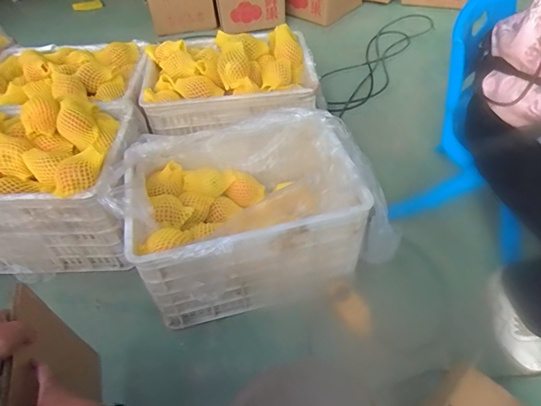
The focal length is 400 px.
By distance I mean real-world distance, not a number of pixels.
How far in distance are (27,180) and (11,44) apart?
765 mm

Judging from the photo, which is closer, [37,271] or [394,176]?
[37,271]

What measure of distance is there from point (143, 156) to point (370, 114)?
829mm

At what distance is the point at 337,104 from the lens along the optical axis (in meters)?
1.408

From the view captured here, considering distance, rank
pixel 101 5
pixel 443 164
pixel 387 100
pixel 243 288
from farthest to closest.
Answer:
pixel 101 5 > pixel 387 100 > pixel 443 164 > pixel 243 288

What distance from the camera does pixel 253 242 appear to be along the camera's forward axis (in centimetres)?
74.2

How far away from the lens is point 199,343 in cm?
89.5

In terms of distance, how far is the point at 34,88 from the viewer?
1123mm

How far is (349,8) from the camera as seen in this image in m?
1.813

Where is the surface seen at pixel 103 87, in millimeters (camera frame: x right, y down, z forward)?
(-464, -322, 1107)

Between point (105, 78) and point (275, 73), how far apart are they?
47.1 cm

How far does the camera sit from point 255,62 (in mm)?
1154

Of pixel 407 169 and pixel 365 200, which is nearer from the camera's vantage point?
pixel 365 200

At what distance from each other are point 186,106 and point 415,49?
34.01 inches

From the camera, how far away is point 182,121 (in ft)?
3.520

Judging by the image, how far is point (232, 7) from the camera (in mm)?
1728

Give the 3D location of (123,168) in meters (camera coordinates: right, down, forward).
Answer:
(-0.310, -0.073, 0.842)

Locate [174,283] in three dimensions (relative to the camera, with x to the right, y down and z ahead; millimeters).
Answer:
(-189, 159, 787)

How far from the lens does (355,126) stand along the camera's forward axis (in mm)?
1396

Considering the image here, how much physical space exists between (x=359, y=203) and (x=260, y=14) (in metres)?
1.267

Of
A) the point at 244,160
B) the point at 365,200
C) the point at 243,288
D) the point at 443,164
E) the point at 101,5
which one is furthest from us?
the point at 101,5

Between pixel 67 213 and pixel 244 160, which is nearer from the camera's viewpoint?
pixel 67 213

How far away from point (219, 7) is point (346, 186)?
124.8 cm
